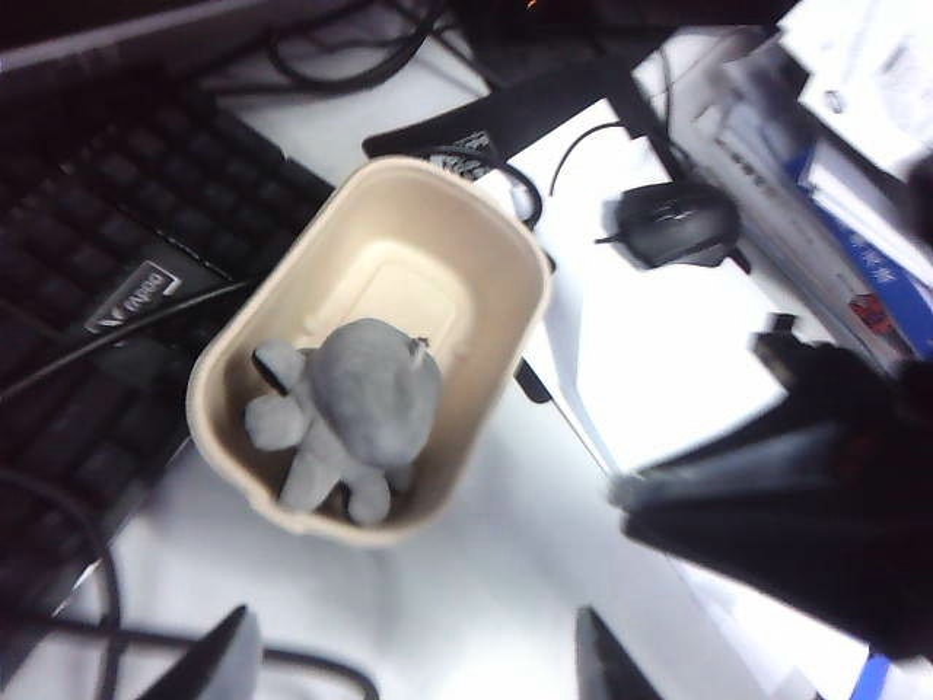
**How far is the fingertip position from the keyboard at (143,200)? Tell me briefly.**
27.3 cm away.

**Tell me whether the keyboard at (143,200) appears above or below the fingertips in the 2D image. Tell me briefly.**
In the 2D image, the keyboard at (143,200) is above the fingertips.

